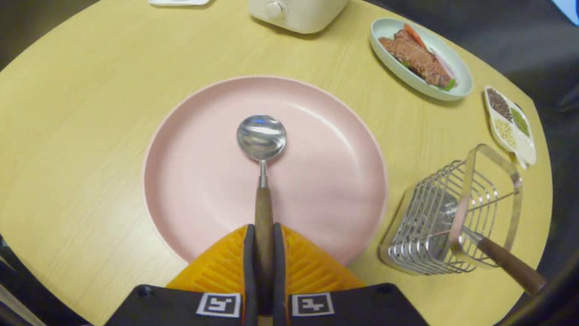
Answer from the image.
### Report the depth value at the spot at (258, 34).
31.7 centimeters.

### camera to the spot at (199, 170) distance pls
20.7 centimeters.

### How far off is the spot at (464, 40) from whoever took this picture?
45.2 centimeters.

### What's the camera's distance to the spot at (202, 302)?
6.7 centimeters.

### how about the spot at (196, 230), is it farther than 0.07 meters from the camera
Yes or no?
Yes.

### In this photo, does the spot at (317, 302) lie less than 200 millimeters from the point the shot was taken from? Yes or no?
Yes.

